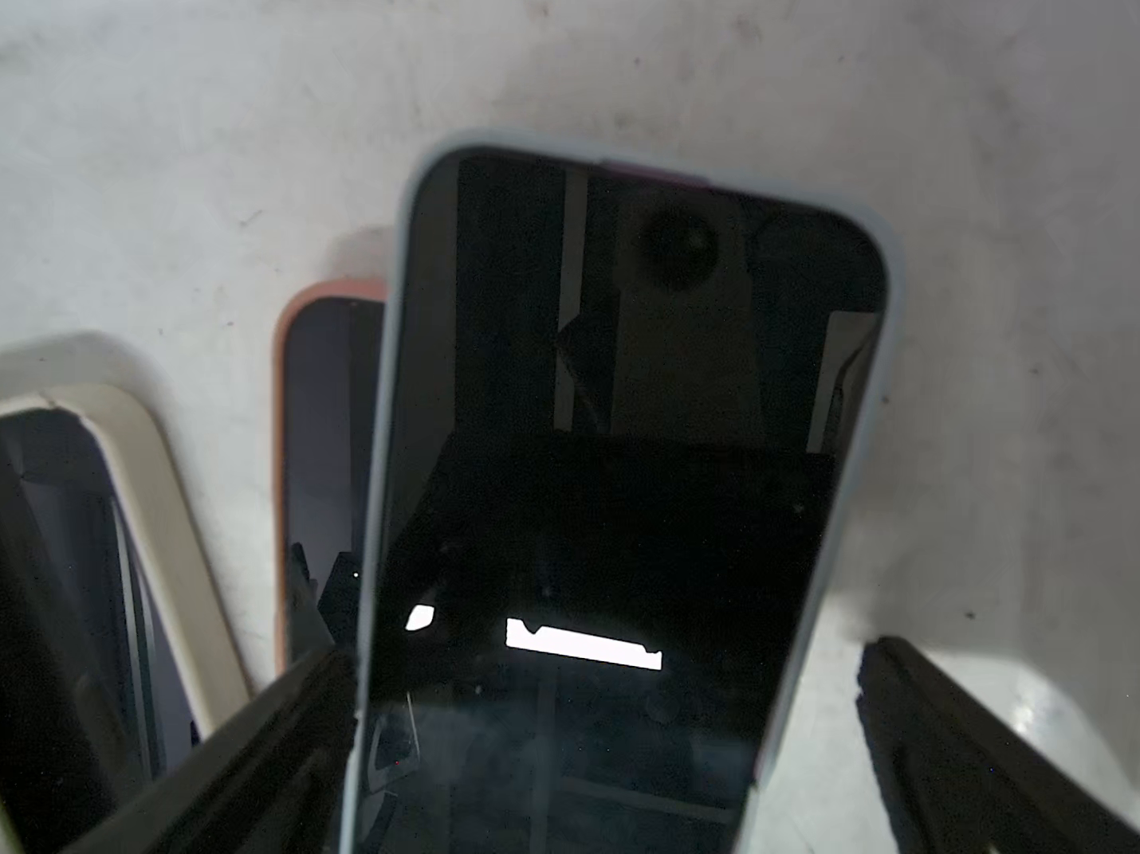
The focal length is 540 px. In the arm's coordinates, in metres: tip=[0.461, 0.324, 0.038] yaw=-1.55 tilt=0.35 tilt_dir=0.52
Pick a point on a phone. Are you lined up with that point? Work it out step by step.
Phone: at (551, 580)
Spot straight below the gripper: (607, 673)
Error right in the picture: about -0.009 m
Error up in the picture: about 0.018 m
Picture right, in the arm's axes = (cos(yaw), sin(yaw)) = (cos(-1.55), sin(-1.55)) = (0.021, -1.000)
Picture up, in the arm's axes = (-sin(yaw), cos(yaw)) = (1.000, 0.021)
Move = error right * picture right + error up * picture up = -0.009 * (0.021, -1.000) + 0.018 * (1.000, 0.021) = (0.018, 0.009) m
Target = tip + move = (0.461, 0.324) + (0.018, 0.009) = (0.479, 0.333) m
Distance to move = sqrt(0.018^2 + 0.009^2) = 0.02012 m
Lined up (within 0.02 m)? 0.02012 >= 0.02, so no
